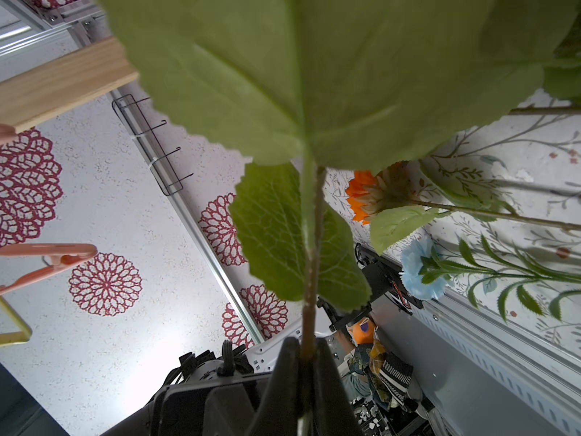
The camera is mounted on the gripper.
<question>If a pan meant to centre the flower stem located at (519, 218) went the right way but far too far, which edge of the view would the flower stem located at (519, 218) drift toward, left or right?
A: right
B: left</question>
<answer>B</answer>
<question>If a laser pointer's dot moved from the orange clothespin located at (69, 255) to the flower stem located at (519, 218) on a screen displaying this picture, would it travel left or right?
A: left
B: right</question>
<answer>B</answer>
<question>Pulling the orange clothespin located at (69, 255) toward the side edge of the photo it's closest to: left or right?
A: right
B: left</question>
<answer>B</answer>
